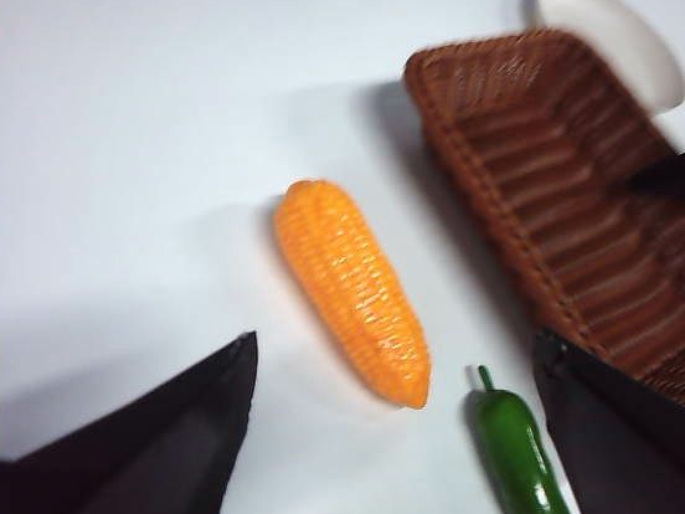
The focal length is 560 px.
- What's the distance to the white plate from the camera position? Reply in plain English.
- Measured from the camera, the white plate is 66 cm away.
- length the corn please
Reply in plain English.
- The longest side of the corn is approximately 14 cm.
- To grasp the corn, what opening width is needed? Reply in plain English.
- The corn is roughly 5 cm across.
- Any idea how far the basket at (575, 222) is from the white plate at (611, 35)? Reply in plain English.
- The distance of the basket from the white plate is about 34 cm.
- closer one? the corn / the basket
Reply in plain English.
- Of the corn and the basket, the lower depth value goes to the corn.
